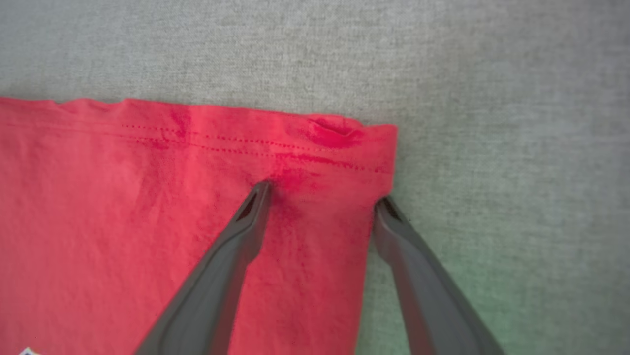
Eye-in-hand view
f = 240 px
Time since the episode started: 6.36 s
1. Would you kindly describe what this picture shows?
A gripper's two dark fingers are positioned around the edge of a red piece of cloth with a stitched hem, lying on a greyish textured surface.
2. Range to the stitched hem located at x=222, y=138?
10.6 centimeters.
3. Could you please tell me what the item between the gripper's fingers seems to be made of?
Woven or knitted fabric
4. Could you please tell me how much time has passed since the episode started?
6.36 seconds have passed since the episode started.
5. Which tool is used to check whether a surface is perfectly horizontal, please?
A spirit level
